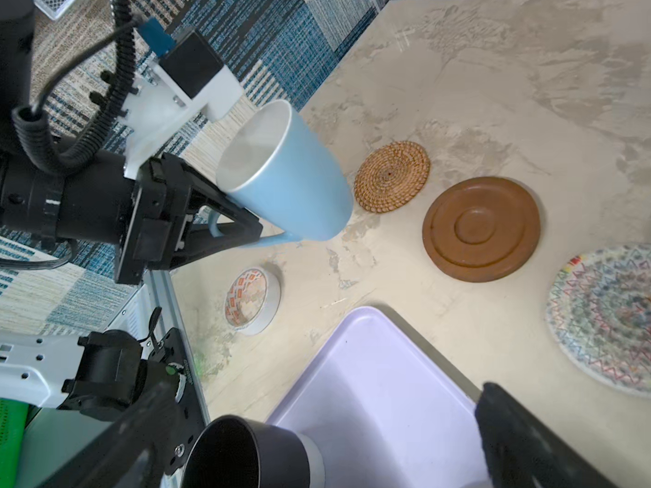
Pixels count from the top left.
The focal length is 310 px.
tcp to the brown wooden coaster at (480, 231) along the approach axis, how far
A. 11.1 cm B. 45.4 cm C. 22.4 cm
C
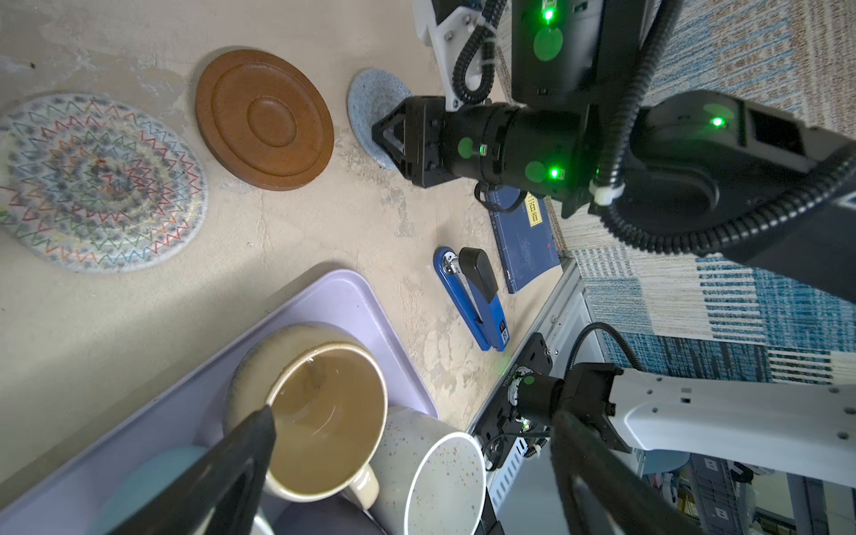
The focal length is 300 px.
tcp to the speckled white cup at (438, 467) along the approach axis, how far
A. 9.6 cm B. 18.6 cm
A
